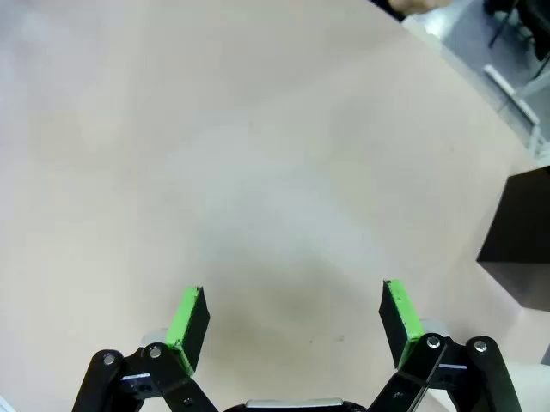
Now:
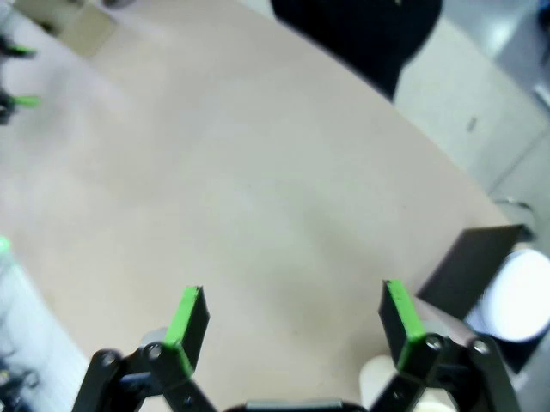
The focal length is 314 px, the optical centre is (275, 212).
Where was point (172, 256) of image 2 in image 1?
[134, 245]
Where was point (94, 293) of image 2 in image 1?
[19, 319]
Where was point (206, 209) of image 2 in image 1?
[186, 164]
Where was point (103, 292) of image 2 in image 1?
[32, 315]
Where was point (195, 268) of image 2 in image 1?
[174, 260]
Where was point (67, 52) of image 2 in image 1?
out of view
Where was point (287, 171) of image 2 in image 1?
[305, 102]
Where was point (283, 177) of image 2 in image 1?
[300, 111]
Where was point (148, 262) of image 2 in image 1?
[95, 259]
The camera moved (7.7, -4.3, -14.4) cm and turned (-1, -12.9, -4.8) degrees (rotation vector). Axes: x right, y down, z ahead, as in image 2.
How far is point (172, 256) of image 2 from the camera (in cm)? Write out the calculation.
Match in image 1: (134, 245)
Lens distortion: too large to triangulate
Estimated depth ~ 40.0 cm
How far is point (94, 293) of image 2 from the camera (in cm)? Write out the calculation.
Match in image 1: (19, 319)
Lens distortion: too large to triangulate
Estimated depth ~ 41.1 cm
